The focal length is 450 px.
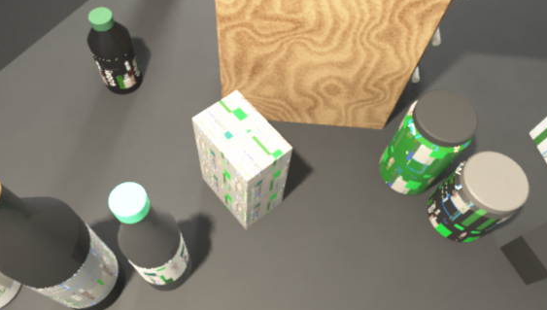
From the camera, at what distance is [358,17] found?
492mm

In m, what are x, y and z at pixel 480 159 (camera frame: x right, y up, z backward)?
(0.247, -0.006, -0.543)

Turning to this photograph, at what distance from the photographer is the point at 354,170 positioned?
0.66m

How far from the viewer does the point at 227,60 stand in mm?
571

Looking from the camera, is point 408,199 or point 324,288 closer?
point 324,288

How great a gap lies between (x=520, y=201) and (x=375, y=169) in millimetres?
197

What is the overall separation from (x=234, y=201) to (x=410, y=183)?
0.24 meters

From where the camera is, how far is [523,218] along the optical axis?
2.104 ft

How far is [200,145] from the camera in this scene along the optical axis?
0.54m

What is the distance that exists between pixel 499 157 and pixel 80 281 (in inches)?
19.17

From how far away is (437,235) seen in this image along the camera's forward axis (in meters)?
0.62

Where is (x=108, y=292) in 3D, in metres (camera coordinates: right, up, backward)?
(-0.189, -0.156, -0.519)

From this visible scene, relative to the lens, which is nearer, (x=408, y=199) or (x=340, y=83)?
(x=340, y=83)

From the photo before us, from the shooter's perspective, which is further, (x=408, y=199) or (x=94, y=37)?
(x=408, y=199)

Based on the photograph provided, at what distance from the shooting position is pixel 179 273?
1.727 feet

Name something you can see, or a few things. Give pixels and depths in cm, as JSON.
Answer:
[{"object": "bottle", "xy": [38, 241], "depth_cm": 36.7}, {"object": "box", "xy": [242, 157], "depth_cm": 47.8}]

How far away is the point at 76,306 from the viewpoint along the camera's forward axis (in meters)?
0.50

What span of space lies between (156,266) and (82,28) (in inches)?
18.93
